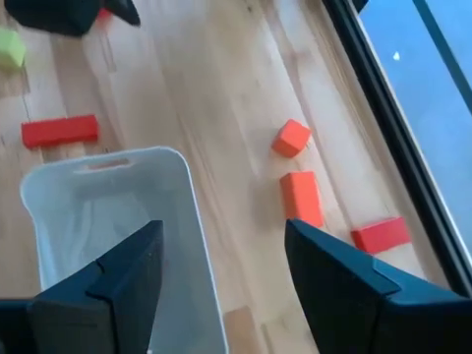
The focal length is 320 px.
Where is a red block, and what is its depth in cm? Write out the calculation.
Position in the image: (75, 129)
Edges: (22, 136), (98, 127)
Apparent span = sqrt((98 - 22)^2 + (136 - 127)^2) = 77 px
True span ≈ 7.8 cm
Distance = focal length * true span / apparent span = 320 * 7.8 / 77 = 32.4 cm
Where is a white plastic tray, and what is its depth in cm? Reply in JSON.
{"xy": [94, 196], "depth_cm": 33.2}
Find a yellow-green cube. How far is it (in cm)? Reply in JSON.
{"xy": [2, 44], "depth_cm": 33.6}
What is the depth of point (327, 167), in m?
0.387
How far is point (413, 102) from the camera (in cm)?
149.3
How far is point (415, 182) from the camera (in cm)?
38.9
